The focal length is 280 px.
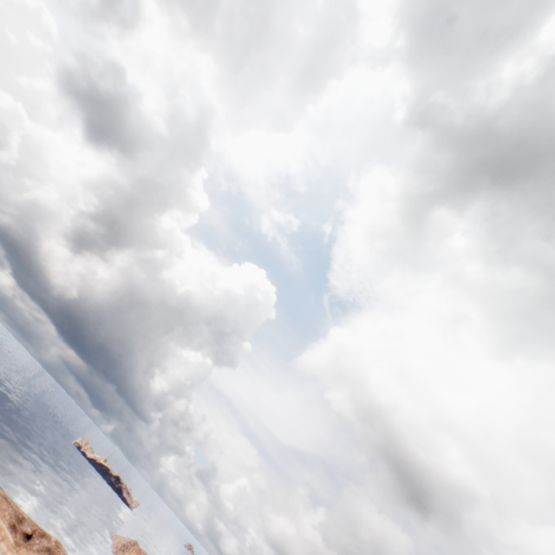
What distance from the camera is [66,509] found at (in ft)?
244

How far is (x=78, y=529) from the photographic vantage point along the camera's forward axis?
235 ft

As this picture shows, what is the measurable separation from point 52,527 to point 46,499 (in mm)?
11191

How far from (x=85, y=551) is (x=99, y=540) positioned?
48.7 ft

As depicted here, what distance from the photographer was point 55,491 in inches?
3059

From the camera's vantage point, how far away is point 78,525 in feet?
242

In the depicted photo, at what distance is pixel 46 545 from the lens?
3428 cm

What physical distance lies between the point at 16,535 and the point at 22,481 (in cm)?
4996

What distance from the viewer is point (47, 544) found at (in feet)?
113

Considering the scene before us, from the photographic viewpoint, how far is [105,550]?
76.3 meters

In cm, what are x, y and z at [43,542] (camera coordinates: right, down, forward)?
(-2887, 3273, 3428)

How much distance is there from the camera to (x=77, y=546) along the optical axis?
64375mm

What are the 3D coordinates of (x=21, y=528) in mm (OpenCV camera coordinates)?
(-30041, 29431, 32531)

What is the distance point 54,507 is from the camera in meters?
69.1

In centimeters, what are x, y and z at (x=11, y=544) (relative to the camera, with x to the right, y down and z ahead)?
(-2513, 2521, 2623)
